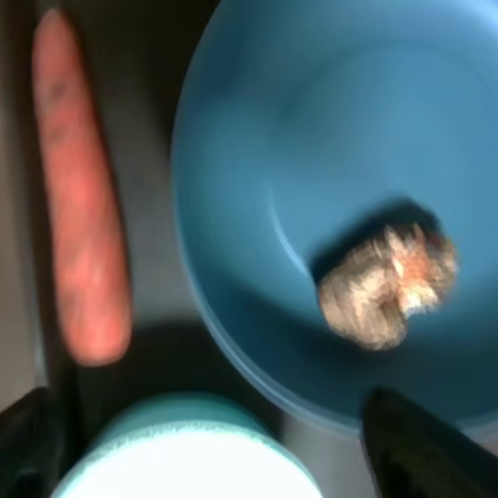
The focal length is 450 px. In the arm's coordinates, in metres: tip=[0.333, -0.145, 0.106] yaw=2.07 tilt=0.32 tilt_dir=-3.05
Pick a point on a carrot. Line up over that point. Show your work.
Carrot: at (93, 299)
Going straight down, the gripper lands at: (178, 284)
Error right in the picture ≈ -0.034 m
Error up in the picture ≈ 0.000 m
Picture right, in the arm's axes = (cos(yaw), sin(yaw)) = (cos(2.07), sin(2.07)) = (-0.479, 0.878)
Picture up, in the arm's axes = (-sin(yaw), cos(yaw)) = (-0.878, -0.479)
Move = error right · picture right + error up · picture up = -0.034 · (-0.479, 0.878) + 0.000 · (-0.878, -0.479) = (0.016, -0.030) m
Target = tip + move = (0.333, -0.145) + (0.016, -0.030) = (0.349, -0.175) m
Distance to move = √(0.016² + (-0.030)²) = 0.034 m
Already lined up (within 0.02 m)? 0.034 ≥ 0.02, so no
